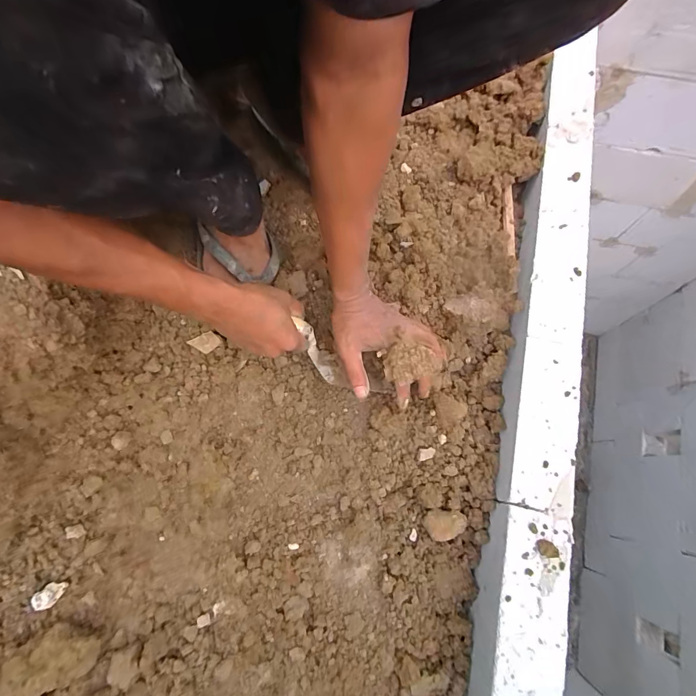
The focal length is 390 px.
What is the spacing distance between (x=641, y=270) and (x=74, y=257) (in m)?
2.107

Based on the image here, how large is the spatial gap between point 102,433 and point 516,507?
512mm

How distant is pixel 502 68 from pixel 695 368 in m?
1.585

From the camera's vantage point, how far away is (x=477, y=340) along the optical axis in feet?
1.951

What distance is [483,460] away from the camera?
1.724 ft

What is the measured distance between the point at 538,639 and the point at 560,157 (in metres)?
0.661

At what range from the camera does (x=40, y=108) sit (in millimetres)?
148

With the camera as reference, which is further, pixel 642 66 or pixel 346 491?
pixel 642 66

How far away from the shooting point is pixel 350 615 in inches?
18.90

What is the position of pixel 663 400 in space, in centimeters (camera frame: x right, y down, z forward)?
(122.8, 20.5, 153.0)

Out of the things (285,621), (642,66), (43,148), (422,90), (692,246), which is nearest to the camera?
(43,148)

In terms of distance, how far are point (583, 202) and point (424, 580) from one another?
58.9cm

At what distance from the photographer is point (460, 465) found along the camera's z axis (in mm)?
520

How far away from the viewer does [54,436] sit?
0.459 m

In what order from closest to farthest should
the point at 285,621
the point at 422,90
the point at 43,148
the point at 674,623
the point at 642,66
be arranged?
the point at 43,148
the point at 422,90
the point at 285,621
the point at 642,66
the point at 674,623

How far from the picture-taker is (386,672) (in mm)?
465

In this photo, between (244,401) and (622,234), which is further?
(622,234)

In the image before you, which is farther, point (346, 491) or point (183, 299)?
point (346, 491)

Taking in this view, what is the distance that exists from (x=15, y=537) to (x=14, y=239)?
1.092ft

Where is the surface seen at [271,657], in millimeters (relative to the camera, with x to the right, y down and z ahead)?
(-88, 356, 452)

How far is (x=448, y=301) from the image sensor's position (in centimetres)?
57.0

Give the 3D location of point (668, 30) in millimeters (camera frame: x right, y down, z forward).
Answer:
(680, -673, 833)

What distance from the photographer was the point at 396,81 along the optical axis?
312 mm
